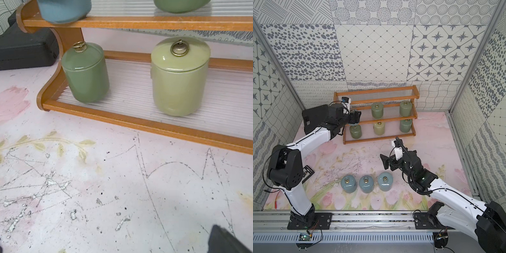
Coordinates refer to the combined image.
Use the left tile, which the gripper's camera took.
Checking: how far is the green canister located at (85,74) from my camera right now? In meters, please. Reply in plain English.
Estimated at 0.354 m.
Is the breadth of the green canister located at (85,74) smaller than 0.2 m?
Yes.
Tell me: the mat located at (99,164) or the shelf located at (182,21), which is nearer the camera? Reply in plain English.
That would be the shelf.
